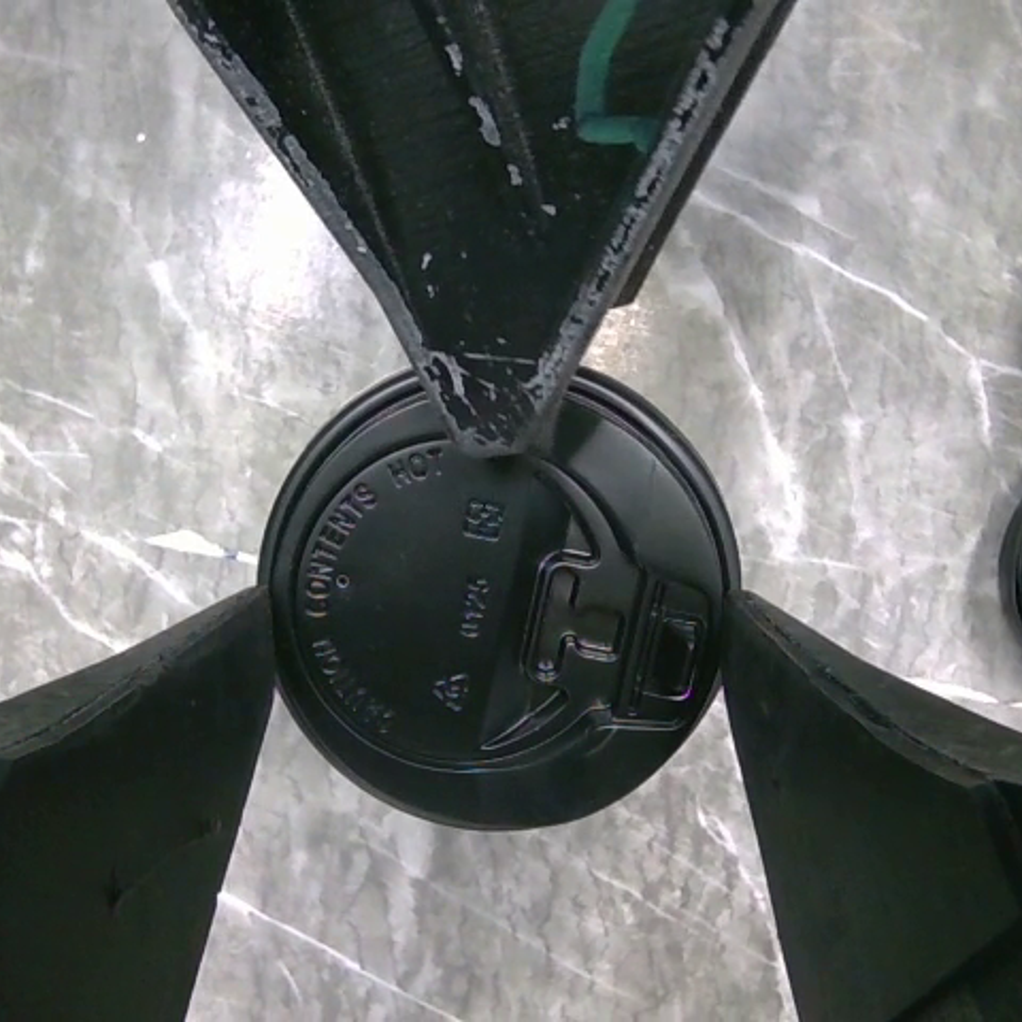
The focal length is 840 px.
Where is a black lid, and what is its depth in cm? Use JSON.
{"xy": [499, 627], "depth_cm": 14.6}
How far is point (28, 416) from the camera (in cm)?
26.6
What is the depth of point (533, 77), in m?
0.087
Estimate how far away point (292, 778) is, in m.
0.282
